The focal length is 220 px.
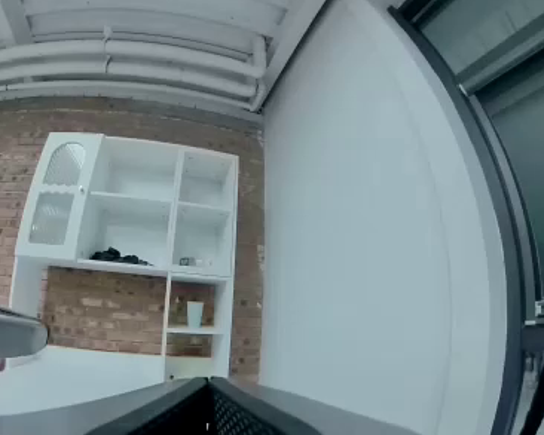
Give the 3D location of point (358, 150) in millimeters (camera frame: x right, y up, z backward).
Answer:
(339, 263, -908)

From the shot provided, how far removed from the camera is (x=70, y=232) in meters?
0.703

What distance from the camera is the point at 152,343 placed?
955 millimetres

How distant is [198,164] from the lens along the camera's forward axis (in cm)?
120.8

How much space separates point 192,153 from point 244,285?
807 mm

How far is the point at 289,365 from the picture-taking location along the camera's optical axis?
96.0 centimetres

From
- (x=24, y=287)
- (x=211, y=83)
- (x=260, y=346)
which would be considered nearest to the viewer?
(x=24, y=287)

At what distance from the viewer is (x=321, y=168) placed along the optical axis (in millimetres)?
1101

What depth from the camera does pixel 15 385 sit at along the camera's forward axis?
30.4cm

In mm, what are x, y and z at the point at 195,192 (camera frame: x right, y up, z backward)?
(-438, 159, -1291)

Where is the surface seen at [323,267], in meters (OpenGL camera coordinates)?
(0.221, -0.206, -0.959)

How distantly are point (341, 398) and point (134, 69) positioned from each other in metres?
1.991

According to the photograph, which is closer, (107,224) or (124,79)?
(107,224)

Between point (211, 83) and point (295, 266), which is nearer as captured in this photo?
point (295, 266)

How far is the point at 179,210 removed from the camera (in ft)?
3.408

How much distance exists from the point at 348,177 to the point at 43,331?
99.5cm

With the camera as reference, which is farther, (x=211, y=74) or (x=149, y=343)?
(x=211, y=74)

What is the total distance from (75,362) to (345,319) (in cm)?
125.7

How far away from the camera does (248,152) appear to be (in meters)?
1.680

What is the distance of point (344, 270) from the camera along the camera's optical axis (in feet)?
2.805

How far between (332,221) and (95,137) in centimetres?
115.7

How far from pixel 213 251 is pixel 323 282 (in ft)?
2.016

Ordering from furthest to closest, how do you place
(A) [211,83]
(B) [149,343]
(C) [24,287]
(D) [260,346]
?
(A) [211,83] → (D) [260,346] → (B) [149,343] → (C) [24,287]
